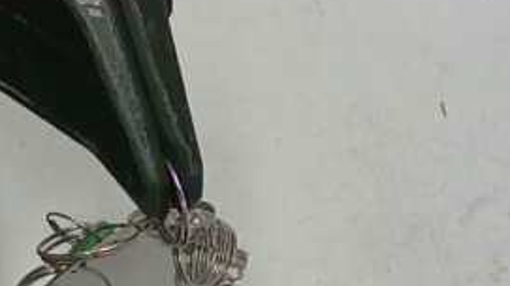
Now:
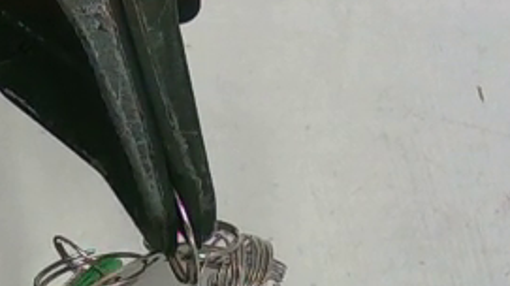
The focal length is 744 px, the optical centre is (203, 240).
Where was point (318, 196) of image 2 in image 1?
[289, 207]
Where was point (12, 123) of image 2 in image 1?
out of view
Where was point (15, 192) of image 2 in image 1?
out of view
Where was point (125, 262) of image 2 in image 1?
moved
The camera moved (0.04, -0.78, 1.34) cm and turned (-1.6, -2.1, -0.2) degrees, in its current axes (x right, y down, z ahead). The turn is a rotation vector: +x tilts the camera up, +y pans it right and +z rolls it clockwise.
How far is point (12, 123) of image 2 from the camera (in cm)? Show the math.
In image 1: out of view, so can't triangulate
Estimated depth ≈ 46.9 cm
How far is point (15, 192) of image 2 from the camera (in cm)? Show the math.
In image 1: out of view, so can't triangulate
Estimated depth ≈ 45.5 cm
